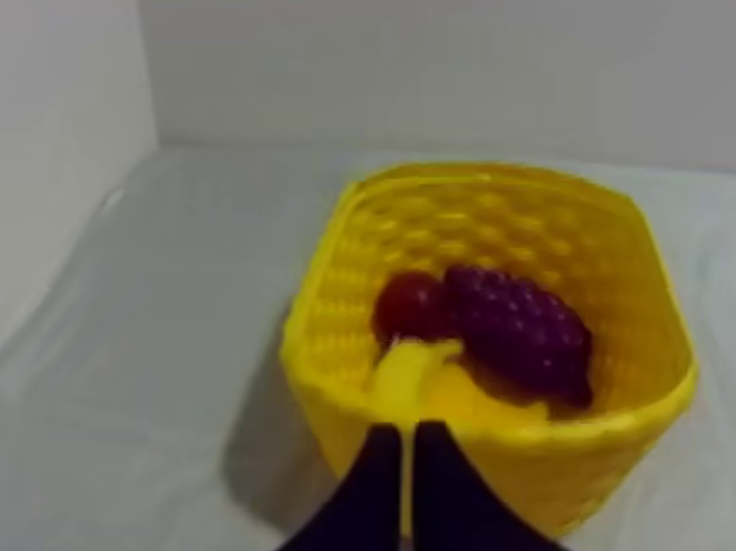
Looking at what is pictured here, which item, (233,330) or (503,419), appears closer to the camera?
(503,419)

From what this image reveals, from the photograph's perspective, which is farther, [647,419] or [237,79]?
[237,79]

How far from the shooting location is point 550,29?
0.605 meters

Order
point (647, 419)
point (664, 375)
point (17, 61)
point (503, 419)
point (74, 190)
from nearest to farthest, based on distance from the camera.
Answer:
point (647, 419), point (664, 375), point (503, 419), point (17, 61), point (74, 190)

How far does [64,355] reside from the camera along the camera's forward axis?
1.470 feet

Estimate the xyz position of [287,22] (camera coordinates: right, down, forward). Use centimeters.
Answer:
(-8.6, -26.7, 64.4)

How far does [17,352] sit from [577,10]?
0.599 meters

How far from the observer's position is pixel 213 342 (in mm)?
450

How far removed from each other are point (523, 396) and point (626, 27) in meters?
0.420

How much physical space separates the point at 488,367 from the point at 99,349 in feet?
0.918

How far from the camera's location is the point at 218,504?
0.337m

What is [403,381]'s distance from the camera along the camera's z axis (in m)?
0.361

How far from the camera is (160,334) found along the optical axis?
46.2cm

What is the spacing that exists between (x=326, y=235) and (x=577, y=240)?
0.538ft

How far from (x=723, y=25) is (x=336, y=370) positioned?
1.770 ft

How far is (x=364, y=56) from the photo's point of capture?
65.3 centimetres

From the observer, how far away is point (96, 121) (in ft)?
1.959

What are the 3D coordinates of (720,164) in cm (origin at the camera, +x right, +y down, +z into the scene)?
(38.9, -12.5, 63.7)

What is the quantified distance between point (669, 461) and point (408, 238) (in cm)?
22.2

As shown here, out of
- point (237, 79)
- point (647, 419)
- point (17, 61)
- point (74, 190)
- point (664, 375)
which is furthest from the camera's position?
point (237, 79)

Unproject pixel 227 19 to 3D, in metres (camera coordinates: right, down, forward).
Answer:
(-0.153, -0.276, 0.650)

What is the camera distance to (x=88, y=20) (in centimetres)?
55.6
